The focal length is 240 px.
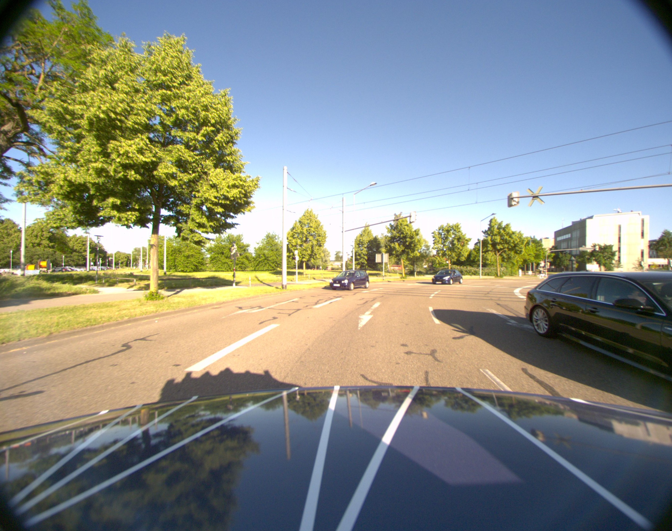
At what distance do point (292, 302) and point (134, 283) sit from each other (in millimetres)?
17877

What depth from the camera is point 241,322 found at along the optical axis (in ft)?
24.4

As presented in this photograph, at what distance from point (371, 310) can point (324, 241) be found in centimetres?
2381

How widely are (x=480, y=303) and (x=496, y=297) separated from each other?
2919 mm

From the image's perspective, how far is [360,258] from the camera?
3945cm

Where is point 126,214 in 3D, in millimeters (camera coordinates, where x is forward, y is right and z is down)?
(8886, -7955, -2014)

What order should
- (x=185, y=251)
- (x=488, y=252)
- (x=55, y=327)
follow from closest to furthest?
(x=55, y=327), (x=488, y=252), (x=185, y=251)

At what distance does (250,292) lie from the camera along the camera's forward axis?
584 inches

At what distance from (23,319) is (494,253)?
1962 inches

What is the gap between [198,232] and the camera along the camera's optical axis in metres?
10.9

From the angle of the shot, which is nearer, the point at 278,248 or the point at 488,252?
the point at 488,252

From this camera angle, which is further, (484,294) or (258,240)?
(258,240)

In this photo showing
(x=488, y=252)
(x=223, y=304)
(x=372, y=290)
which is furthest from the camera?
(x=488, y=252)

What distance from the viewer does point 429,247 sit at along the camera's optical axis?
146ft

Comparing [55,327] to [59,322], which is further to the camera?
[59,322]

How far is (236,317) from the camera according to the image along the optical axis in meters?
8.21

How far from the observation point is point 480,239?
41411 mm

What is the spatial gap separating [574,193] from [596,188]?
87cm

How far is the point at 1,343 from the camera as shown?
5061mm

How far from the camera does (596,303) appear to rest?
4298 millimetres

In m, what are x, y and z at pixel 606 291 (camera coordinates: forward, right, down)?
(3.80, 4.33, 0.37)

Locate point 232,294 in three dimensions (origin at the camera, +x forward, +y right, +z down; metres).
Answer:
(14.26, -6.34, 1.57)

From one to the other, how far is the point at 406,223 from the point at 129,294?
31109 millimetres
